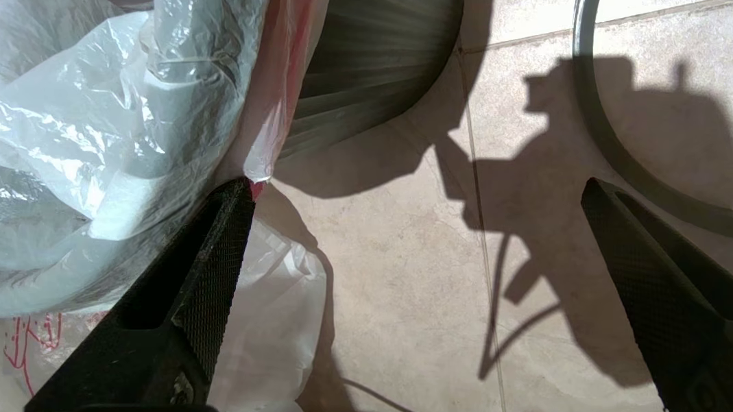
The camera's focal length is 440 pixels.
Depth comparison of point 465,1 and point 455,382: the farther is point 455,382.
